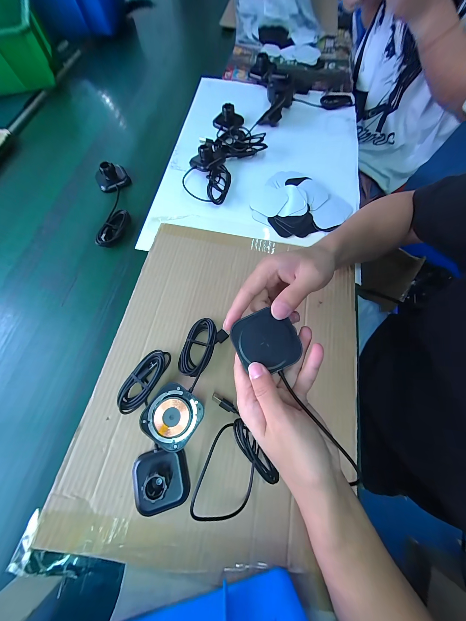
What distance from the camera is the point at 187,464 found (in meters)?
0.24

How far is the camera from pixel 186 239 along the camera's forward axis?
34.8 cm

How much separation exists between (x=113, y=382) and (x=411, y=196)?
0.49 meters

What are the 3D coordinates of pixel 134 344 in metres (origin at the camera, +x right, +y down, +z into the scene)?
(-0.138, 0.048, 0.289)

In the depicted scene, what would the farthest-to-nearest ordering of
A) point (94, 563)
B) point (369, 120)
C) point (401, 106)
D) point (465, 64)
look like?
point (369, 120) > point (401, 106) > point (465, 64) > point (94, 563)

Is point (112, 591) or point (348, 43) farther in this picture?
point (348, 43)

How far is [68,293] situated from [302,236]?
1.338 feet

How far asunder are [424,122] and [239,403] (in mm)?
843

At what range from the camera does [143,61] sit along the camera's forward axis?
772 mm

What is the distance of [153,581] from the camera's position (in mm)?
209

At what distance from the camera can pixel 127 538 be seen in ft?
0.71

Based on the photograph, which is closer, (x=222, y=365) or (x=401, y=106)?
(x=222, y=365)

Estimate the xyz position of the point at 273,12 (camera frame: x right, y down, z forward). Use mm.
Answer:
(113, -825, 569)

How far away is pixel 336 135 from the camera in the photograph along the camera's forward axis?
468 millimetres

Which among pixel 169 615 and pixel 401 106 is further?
pixel 401 106

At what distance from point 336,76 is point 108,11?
666mm

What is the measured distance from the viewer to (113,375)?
274mm

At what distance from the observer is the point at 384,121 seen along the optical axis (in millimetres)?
551

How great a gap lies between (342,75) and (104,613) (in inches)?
40.88

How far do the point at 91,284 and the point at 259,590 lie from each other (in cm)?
43.6

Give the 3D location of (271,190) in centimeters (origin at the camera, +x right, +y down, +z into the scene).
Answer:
(7.2, -22.1, 37.9)

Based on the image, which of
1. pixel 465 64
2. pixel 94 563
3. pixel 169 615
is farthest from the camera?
pixel 465 64

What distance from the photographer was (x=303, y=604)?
211mm
